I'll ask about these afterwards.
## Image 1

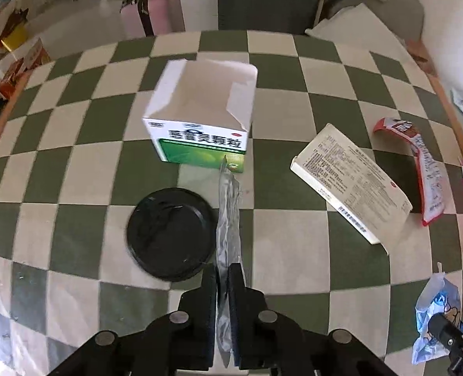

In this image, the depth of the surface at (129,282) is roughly 20.0 cm.
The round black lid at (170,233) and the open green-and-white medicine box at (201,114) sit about 10.7 cm from each other.
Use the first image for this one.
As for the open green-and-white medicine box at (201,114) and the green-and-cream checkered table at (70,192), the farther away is the green-and-cream checkered table.
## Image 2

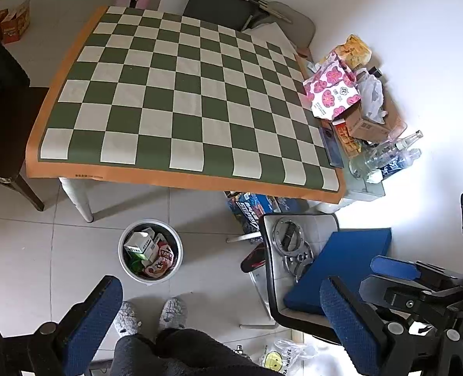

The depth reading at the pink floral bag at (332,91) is 72.9 cm.
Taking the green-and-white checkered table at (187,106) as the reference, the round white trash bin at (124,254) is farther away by 23.9 cm.
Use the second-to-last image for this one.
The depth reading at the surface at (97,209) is 22.7 cm.
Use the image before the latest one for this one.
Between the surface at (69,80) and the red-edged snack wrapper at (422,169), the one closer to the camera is the red-edged snack wrapper at (422,169).
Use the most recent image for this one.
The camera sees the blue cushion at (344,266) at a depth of 78.9 cm.
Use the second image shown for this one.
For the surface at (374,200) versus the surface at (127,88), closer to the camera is the surface at (127,88).
